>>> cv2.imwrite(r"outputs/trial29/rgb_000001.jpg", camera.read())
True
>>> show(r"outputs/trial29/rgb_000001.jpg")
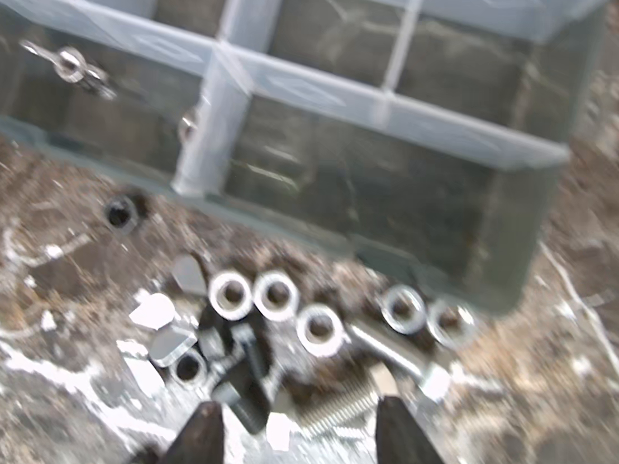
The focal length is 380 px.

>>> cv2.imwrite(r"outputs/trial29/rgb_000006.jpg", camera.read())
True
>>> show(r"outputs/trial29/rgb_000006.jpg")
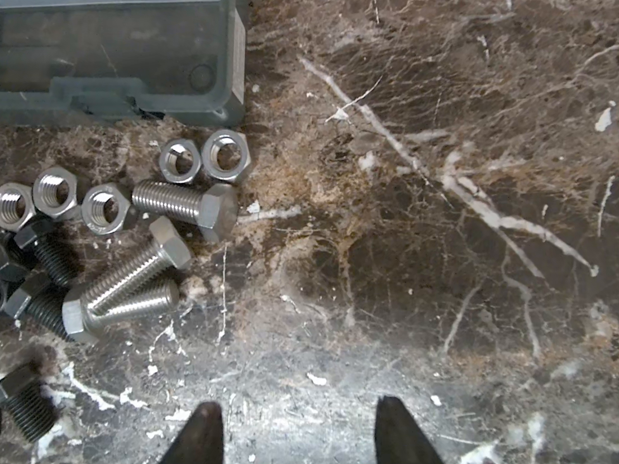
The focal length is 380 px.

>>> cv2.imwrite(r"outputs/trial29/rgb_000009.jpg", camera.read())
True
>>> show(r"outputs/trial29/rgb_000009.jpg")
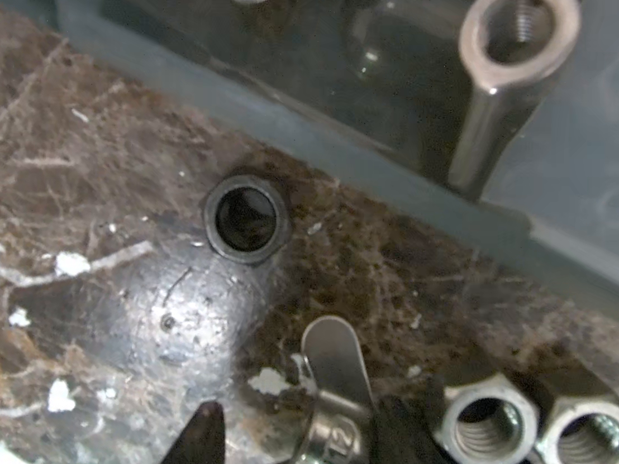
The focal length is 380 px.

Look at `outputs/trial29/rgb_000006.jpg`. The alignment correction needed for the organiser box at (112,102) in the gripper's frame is 76 millimetres left and 53 millimetres up.
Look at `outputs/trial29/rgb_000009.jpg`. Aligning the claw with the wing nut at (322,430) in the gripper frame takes 6 millimetres right and 2 millimetres down.
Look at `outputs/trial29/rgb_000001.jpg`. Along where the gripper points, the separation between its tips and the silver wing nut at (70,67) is 164 millimetres.
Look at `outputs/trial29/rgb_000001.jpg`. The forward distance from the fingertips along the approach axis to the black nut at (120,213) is 133 millimetres.
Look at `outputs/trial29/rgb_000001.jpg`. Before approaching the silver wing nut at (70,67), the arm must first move 129 millimetres left and 57 millimetres up.
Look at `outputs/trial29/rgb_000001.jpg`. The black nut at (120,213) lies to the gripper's left.
